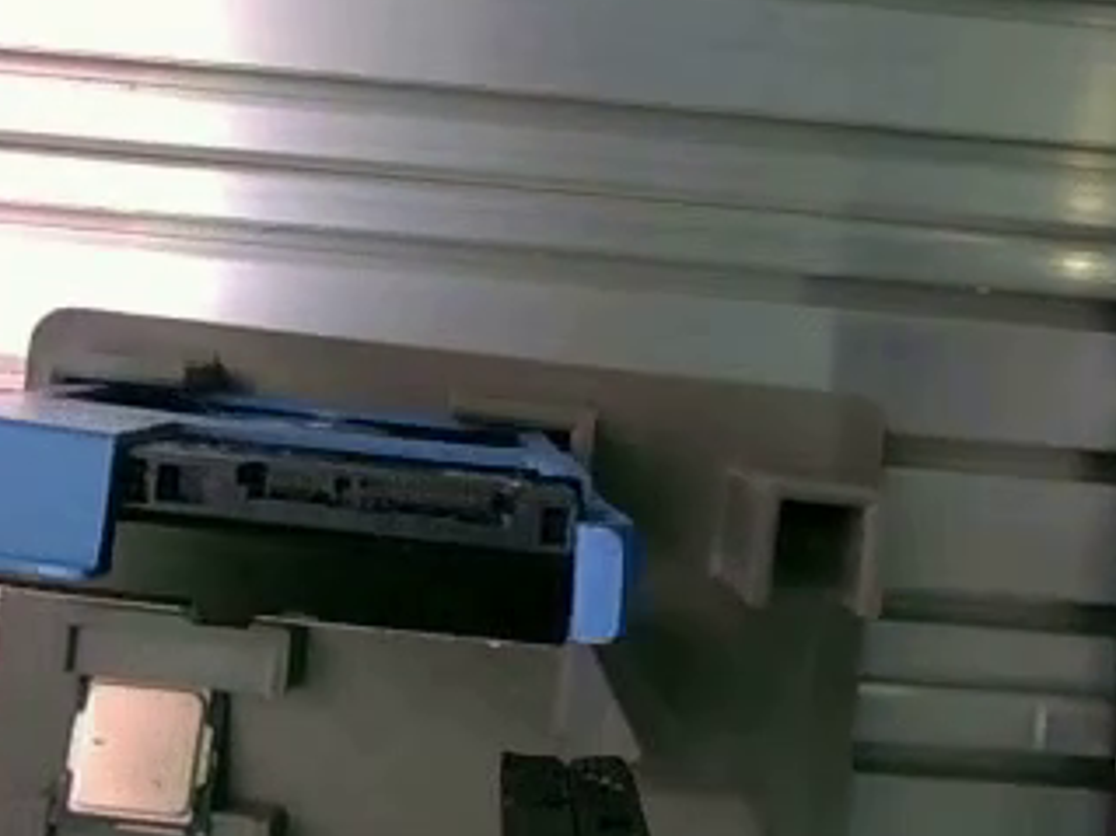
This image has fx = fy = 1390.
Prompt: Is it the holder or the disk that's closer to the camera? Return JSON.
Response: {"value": "disk"}

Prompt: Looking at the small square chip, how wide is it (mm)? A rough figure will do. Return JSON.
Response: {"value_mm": 34}

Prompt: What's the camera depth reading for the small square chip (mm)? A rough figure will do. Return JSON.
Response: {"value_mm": 334}

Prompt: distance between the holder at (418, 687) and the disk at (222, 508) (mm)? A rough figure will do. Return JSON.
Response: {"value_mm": 162}

